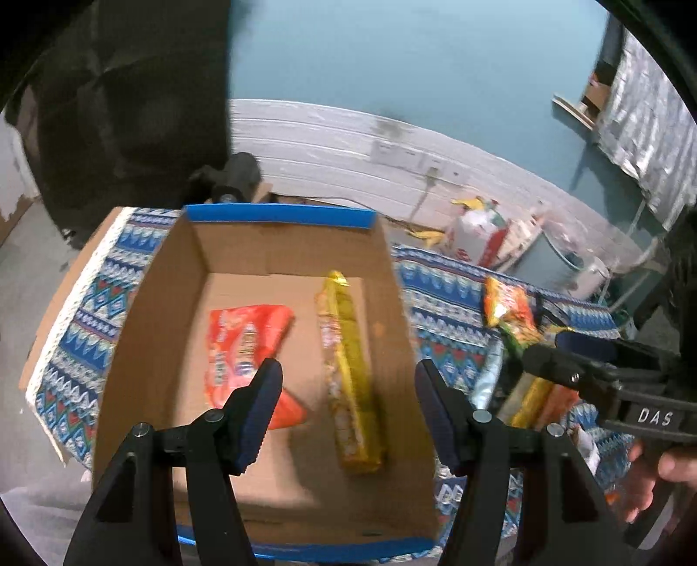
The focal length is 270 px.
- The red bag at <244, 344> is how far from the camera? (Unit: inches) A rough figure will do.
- Relative to the camera, the red bag at <244, 344> sits at a depth of 9 in.
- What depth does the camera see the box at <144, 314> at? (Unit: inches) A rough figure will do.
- The z-distance from the camera to the box at <144, 314> is 7 in.
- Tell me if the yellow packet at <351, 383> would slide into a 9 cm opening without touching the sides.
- Yes.
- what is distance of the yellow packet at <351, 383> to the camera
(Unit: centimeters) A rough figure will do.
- The estimated depth of the yellow packet at <351, 383> from the camera is 24 cm.
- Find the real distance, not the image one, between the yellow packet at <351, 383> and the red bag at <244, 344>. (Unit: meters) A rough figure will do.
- The segment joining the yellow packet at <351, 383> and the red bag at <244, 344> has a length of 0.11 m.
